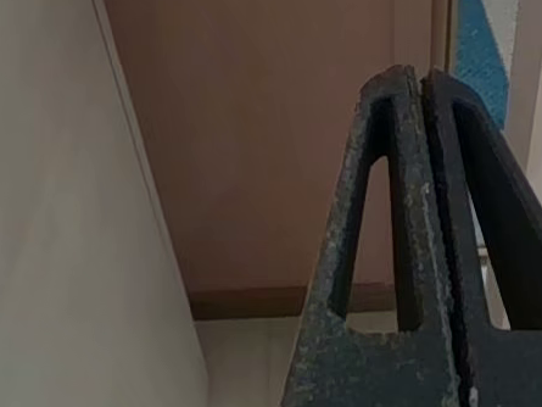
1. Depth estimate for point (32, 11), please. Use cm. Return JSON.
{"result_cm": 49.8}
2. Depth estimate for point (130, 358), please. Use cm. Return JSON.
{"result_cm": 66.0}
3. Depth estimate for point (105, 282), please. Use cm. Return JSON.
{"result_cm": 60.9}
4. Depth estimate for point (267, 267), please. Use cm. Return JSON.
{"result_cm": 100.8}
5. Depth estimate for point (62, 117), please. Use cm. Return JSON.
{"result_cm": 54.1}
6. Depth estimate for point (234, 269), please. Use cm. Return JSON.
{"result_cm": 100.6}
